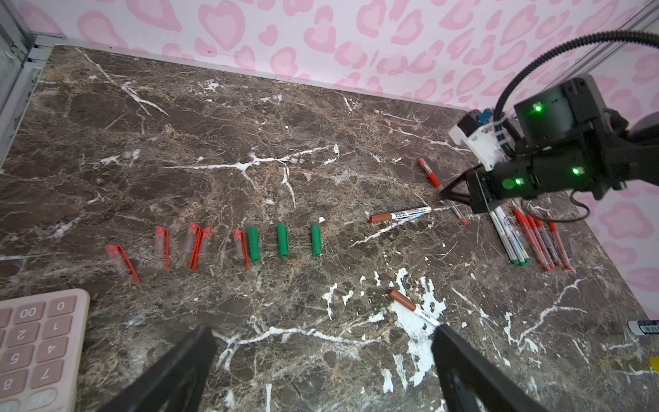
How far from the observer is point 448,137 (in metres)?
0.566

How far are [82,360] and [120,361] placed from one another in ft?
0.101

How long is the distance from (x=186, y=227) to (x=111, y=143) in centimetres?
15.1

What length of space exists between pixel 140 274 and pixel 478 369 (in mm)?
311

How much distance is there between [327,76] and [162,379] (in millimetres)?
556

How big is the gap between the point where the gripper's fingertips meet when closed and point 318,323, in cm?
21.7

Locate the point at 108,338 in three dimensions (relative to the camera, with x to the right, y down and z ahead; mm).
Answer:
(-208, 122, 226)

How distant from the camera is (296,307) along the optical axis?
292 millimetres

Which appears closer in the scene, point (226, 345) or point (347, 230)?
point (226, 345)

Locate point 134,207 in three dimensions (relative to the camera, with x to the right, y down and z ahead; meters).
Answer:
(-0.227, 0.002, 0.282)

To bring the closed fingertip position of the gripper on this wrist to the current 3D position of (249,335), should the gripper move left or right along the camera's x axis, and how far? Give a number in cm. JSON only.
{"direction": "left", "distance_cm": 8.1}

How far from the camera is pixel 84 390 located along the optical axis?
0.206 metres

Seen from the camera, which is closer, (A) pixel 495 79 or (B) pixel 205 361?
(B) pixel 205 361

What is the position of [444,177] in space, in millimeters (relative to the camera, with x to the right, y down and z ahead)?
(267, -56, 496)

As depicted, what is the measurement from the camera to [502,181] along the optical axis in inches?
12.76

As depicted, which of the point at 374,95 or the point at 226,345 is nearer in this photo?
the point at 226,345

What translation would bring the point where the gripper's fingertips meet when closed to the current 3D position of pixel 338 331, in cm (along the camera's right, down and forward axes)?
(2.3, 9.9, 20.1)

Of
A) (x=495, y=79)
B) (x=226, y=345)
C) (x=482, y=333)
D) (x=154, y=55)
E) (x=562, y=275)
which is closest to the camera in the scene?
(x=226, y=345)

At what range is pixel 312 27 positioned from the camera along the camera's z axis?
17.02 inches

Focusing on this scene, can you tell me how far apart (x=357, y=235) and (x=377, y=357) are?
0.510 feet

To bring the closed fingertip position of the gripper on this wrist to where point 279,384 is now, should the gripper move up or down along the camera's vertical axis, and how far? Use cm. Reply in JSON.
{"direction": "down", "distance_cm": 13.2}

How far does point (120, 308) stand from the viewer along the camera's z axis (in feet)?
0.781

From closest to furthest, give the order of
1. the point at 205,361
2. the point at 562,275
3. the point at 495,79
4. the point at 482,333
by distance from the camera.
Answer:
1. the point at 205,361
2. the point at 482,333
3. the point at 562,275
4. the point at 495,79

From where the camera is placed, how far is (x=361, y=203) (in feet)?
1.298

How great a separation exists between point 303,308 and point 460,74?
0.645m

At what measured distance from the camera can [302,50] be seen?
46.3 centimetres

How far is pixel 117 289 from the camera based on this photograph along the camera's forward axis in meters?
0.244
